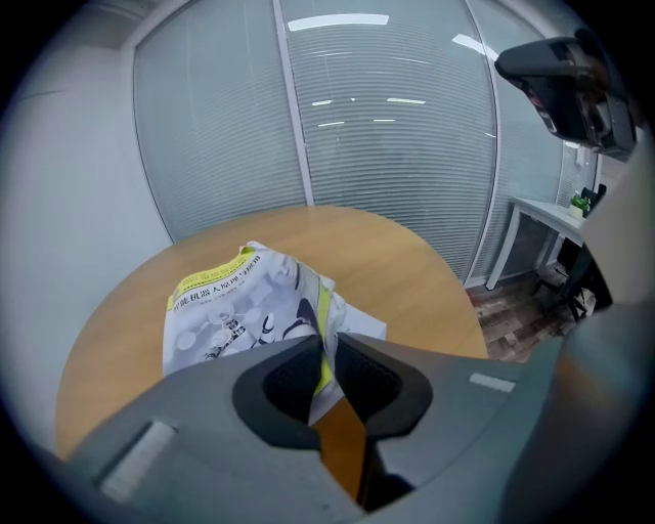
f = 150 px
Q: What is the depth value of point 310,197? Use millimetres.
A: Approximately 714 mm
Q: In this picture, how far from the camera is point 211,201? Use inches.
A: Approximately 29.0 in
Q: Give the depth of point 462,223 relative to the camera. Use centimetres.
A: Approximately 73.4 cm
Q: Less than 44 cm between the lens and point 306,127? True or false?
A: False
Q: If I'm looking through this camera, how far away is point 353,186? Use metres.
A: Approximately 0.690 m
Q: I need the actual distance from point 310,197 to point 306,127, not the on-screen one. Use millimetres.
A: Approximately 323 mm
